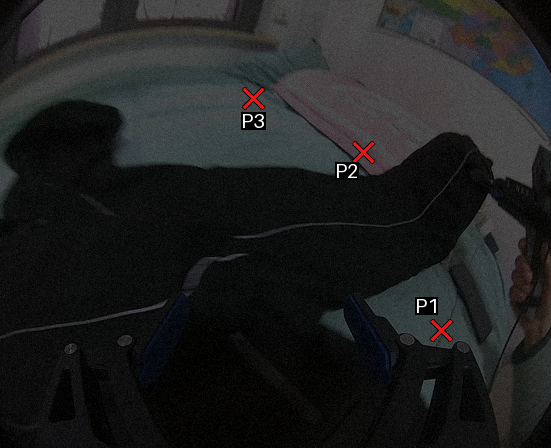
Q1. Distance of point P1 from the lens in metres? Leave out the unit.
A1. 0.20

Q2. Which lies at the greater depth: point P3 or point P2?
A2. point P3

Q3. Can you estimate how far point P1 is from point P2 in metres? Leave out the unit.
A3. 0.40

